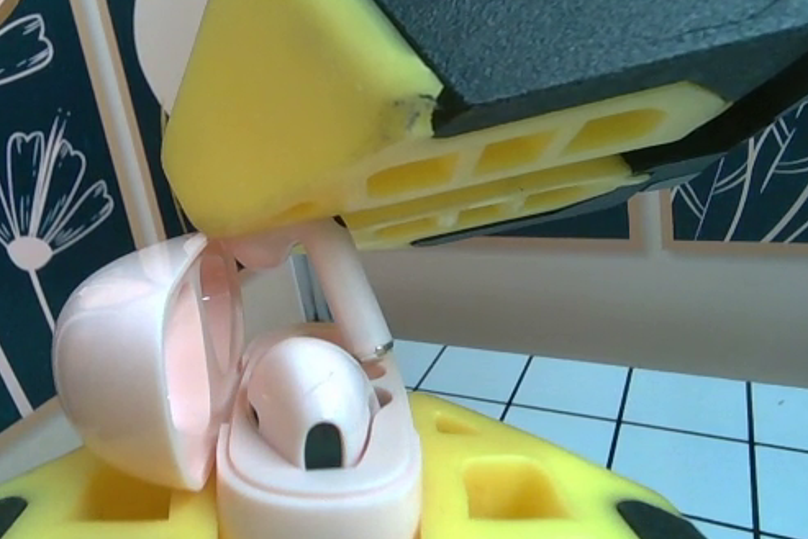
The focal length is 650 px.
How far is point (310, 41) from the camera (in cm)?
6.6
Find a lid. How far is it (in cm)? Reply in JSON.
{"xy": [148, 335], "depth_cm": 6.3}
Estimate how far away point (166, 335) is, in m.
0.07
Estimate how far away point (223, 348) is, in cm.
7.7
